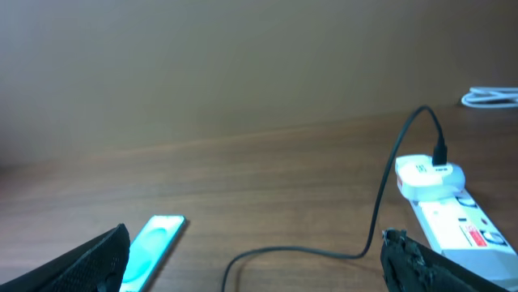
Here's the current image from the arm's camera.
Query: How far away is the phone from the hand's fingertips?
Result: 0.358 m
